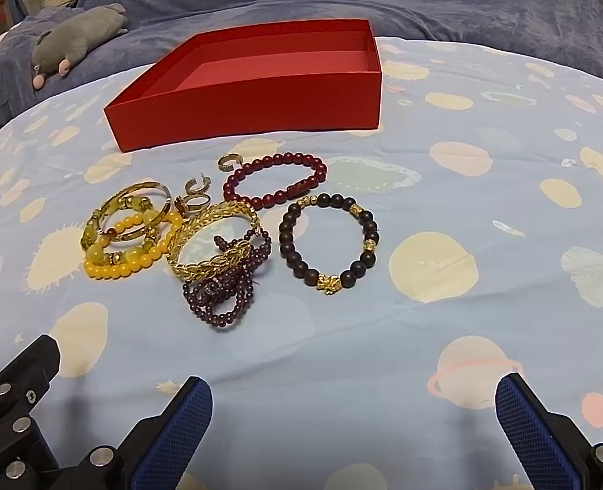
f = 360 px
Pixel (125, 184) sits 27cm from the camera.
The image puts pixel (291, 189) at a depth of 22cm.
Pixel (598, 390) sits 11cm from the camera.
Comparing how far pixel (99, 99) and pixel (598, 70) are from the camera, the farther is pixel (598, 70).
